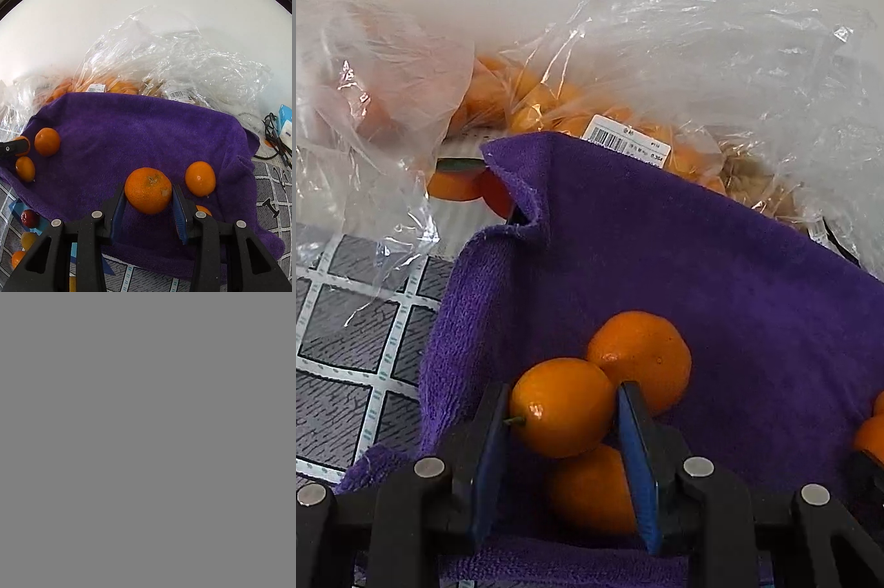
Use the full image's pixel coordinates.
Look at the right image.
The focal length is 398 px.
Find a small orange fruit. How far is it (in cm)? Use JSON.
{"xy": [561, 408], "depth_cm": 10.3}
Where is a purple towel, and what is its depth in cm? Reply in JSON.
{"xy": [697, 263], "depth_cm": 23.0}
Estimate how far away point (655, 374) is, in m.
0.137
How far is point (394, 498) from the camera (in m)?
0.066
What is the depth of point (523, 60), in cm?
24.6
